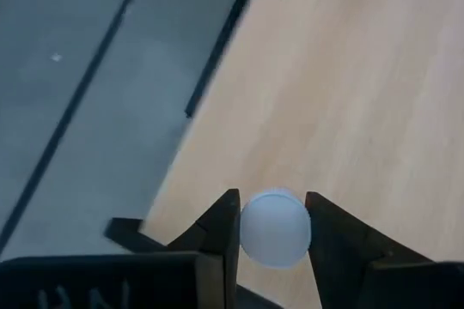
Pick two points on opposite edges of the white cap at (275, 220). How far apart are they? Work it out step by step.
Real span ~ 2.6 cm
Opposite edges: (275, 189), (275, 268)
Apparent span = 268 - 189 = 79 px
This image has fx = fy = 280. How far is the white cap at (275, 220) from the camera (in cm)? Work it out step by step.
Distance = focal length * real span / apparent span = 280 * 2.6 / 79 = 9.2 cm
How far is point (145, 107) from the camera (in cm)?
128.9
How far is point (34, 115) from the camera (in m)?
1.415
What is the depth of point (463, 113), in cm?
15.9
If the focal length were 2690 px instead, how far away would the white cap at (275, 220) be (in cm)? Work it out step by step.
Distance = focal length * real span / apparent span = 2690 * 2.6 / 79 = 88.5 cm
